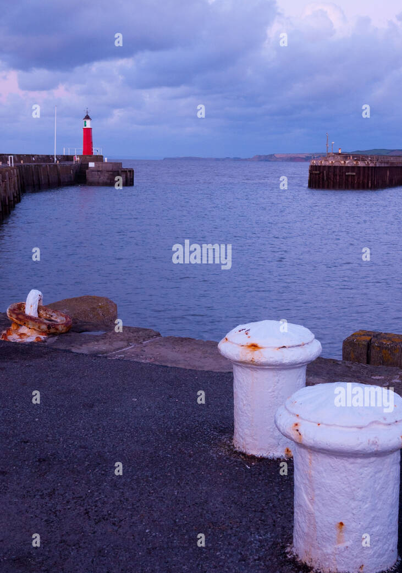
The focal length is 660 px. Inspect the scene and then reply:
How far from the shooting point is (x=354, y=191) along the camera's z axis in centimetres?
7930

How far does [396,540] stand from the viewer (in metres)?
3.01

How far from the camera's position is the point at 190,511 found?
348 centimetres

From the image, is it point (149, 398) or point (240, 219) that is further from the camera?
point (240, 219)

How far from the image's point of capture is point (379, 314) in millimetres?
17000

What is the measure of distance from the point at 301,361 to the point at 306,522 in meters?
1.16

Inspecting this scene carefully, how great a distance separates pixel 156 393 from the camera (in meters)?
5.36

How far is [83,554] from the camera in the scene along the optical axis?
3099 mm

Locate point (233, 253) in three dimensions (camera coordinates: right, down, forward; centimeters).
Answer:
(149, -152, 3013)

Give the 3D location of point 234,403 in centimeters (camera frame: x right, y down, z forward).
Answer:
(22, 75, 423)

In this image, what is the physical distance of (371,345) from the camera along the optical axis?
643cm

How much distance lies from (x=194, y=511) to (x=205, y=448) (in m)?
0.81

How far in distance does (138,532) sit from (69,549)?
1.13 ft

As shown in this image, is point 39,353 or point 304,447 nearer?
point 304,447

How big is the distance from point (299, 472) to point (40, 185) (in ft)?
216

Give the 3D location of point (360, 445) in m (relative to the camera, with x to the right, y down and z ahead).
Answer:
(0.67, 0.67, 2.79)

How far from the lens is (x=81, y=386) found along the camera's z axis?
5.53m

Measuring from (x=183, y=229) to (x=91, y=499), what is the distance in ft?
121

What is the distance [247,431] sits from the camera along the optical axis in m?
4.15

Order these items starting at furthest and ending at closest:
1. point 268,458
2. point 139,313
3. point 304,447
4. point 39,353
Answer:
point 139,313, point 39,353, point 268,458, point 304,447

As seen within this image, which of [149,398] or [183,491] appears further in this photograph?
[149,398]

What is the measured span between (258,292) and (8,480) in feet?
55.0

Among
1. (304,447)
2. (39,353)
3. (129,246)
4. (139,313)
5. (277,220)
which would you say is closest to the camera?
(304,447)
